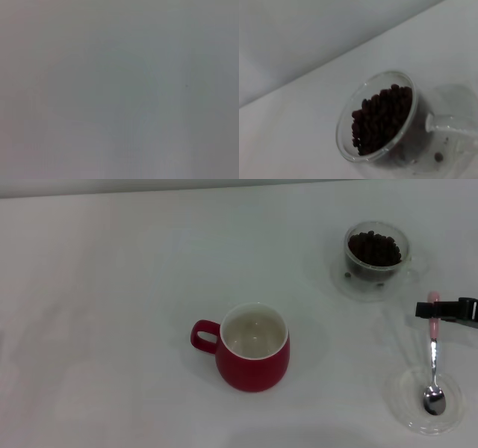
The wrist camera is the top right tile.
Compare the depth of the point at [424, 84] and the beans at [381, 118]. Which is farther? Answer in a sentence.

Between the beans at [381, 118] and the point at [424, 84], the one that lies farther from the camera is the point at [424, 84].

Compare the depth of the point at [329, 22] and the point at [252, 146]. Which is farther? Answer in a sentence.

Between the point at [252, 146] and the point at [329, 22], the one that lies farther from the camera is the point at [252, 146].

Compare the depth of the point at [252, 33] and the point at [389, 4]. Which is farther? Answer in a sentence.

Between the point at [389, 4] and the point at [252, 33], the one that lies farther from the camera is the point at [252, 33].

